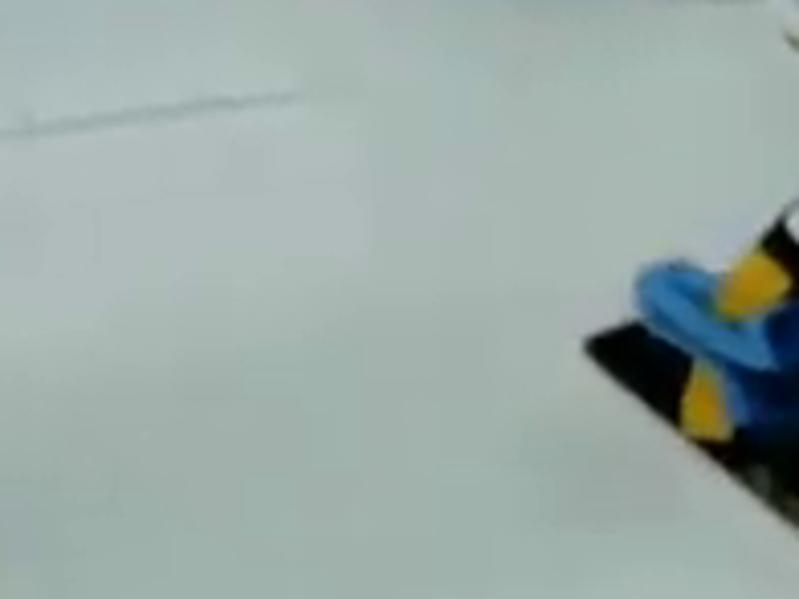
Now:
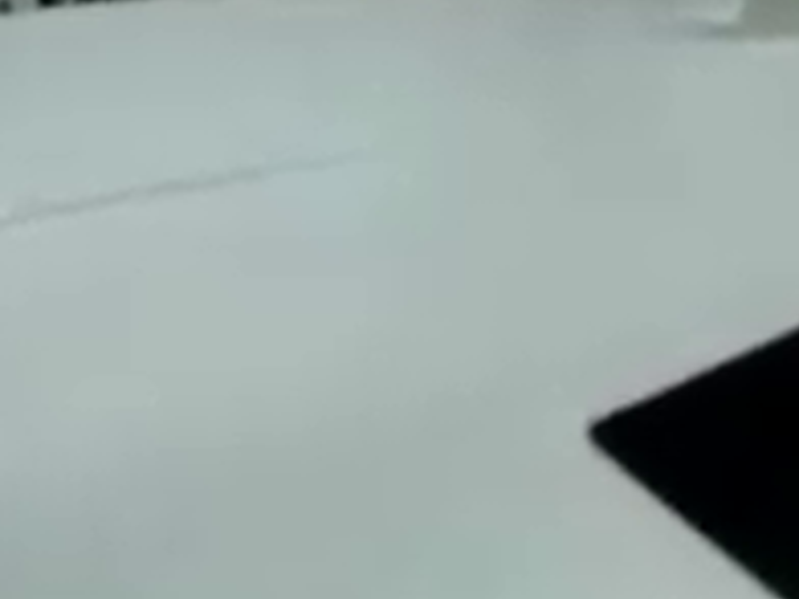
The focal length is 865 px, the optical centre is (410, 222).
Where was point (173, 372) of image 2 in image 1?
[170, 281]
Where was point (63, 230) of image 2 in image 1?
[59, 148]
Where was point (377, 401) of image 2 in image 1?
[371, 313]
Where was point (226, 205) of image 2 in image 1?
[221, 130]
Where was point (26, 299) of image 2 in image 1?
[23, 211]
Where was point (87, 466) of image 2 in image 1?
[84, 367]
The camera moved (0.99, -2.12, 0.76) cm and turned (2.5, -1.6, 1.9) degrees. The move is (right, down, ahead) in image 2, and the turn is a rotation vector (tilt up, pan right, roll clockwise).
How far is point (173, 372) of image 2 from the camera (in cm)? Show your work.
Same point in image 1: (170, 281)
Lens distortion: too large to triangulate
Depth by eye ≈ 38.6 cm
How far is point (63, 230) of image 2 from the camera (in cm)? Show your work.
Same point in image 1: (59, 148)
Lens distortion: too large to triangulate
Depth by eye ≈ 50.2 cm
